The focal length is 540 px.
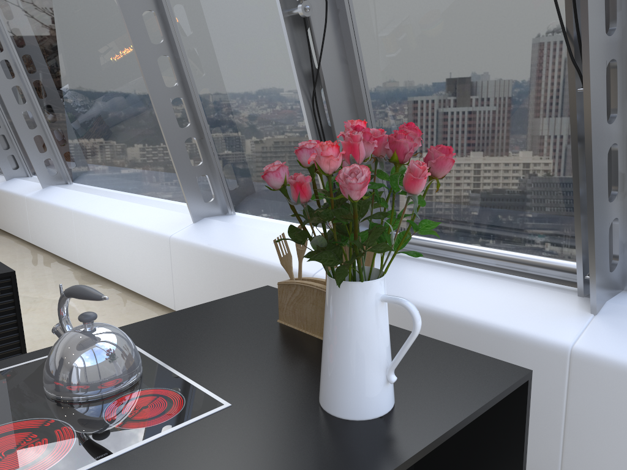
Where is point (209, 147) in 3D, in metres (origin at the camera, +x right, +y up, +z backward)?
(-0.78, 0.65, -4.05)

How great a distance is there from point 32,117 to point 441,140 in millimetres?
5864

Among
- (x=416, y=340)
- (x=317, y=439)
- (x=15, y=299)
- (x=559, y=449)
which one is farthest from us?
(x=15, y=299)

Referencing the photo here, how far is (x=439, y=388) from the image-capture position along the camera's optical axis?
4.00ft

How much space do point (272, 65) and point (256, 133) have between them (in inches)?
21.0

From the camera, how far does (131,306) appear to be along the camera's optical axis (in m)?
4.42

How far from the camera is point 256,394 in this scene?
1211mm

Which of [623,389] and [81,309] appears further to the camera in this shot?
[81,309]

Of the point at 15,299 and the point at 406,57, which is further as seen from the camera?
the point at 406,57

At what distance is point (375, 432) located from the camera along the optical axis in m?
1.05

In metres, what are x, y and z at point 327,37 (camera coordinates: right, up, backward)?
(0.07, 0.96, -2.63)

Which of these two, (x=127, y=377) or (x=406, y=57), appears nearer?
(x=127, y=377)

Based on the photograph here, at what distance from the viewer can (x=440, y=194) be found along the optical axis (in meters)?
2.73

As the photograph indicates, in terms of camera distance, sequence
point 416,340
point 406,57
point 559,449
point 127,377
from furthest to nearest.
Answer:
point 406,57, point 559,449, point 416,340, point 127,377

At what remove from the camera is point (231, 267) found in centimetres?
346

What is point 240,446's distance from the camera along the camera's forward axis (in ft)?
3.34

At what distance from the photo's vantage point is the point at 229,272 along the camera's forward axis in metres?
3.49

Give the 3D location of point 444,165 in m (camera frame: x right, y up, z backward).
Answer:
(0.25, 0.13, -1.03)

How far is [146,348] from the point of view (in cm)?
147

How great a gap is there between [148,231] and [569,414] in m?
3.26

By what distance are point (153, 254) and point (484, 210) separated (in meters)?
2.65

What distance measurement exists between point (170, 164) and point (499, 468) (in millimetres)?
3884

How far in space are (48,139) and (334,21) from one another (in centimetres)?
513
